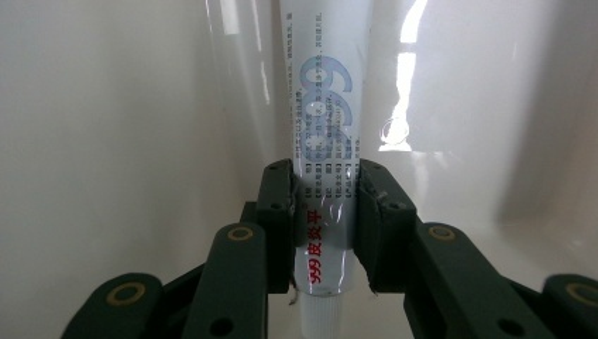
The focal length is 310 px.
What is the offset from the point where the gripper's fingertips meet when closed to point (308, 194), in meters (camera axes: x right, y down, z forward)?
(-0.006, 0.001, -0.021)

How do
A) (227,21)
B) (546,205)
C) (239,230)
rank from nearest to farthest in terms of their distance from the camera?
(239,230) → (227,21) → (546,205)

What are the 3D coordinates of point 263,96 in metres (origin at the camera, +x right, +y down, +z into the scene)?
(-0.015, -0.031, 0.133)

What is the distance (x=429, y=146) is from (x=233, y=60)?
3.63 inches

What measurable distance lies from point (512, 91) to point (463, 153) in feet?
0.100

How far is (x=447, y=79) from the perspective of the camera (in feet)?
0.405

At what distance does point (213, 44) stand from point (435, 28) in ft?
0.288

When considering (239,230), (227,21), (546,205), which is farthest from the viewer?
(546,205)

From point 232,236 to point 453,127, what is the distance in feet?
0.350

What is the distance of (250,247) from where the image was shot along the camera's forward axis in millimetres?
67

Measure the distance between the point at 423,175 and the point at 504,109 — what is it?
0.042 meters

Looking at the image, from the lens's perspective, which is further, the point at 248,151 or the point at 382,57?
the point at 248,151

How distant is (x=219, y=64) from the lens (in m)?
0.129

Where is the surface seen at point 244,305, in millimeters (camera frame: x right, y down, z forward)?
(-9, 23, 53)

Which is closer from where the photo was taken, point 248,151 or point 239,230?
point 239,230

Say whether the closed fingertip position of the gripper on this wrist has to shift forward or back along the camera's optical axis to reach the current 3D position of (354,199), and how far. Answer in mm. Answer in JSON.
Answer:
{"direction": "back", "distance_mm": 20}

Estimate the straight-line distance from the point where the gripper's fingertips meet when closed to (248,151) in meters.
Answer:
0.047

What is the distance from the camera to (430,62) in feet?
0.399

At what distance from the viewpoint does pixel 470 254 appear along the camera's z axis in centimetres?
6.5

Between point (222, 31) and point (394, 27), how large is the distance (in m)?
0.068

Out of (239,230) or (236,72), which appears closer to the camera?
(239,230)

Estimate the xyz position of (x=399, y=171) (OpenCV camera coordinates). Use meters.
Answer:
(0.047, 0.001, 0.141)

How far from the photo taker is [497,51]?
0.387ft

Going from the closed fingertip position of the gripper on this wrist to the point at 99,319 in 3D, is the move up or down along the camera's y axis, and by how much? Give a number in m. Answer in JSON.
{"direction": "down", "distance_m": 0.019}

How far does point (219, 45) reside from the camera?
126 mm

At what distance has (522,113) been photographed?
12.6 cm

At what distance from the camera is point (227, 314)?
5.1cm
